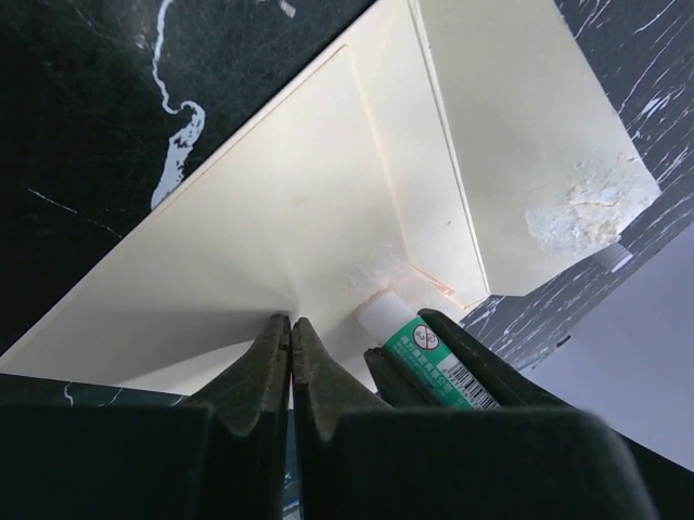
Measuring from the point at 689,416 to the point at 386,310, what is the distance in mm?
757

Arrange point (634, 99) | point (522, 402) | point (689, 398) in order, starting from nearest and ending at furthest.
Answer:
point (522, 402) < point (634, 99) < point (689, 398)

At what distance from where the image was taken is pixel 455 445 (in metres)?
0.03

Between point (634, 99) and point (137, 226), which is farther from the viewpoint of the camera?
point (634, 99)

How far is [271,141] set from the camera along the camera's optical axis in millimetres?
91

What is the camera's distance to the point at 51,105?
0.06m

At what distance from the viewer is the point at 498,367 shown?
6.46 inches

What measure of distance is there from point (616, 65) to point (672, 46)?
0.116ft

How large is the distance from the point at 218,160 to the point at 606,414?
2.907ft

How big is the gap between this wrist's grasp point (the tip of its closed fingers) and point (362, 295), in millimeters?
33

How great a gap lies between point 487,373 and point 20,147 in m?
0.15

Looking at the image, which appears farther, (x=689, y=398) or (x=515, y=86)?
(x=689, y=398)

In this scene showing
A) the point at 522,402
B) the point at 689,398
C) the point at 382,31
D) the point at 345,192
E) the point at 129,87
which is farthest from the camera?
the point at 689,398

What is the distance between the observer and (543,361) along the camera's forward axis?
34.03 inches

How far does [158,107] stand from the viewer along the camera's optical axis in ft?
0.23

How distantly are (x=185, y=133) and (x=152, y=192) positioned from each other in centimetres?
1.3

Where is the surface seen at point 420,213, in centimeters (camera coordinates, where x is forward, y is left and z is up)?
(15.1, -2.2, 1.4)

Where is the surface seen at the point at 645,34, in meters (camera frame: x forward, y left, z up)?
(0.160, -0.095, 0.072)

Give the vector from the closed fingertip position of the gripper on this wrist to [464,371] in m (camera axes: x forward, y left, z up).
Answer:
(0.016, -0.058, -0.019)

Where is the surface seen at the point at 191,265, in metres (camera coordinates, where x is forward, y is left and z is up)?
(0.102, 0.035, -0.001)

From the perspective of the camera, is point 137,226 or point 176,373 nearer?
point 137,226

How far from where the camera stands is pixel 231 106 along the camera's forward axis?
80 mm

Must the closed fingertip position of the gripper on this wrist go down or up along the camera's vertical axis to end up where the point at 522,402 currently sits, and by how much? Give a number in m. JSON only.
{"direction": "down", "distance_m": 0.027}

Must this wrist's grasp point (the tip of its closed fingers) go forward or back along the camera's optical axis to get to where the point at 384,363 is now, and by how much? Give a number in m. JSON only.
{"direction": "forward", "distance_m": 0.022}

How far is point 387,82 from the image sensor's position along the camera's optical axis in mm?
100

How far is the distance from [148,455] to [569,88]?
15.6 centimetres

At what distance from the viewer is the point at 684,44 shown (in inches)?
7.37
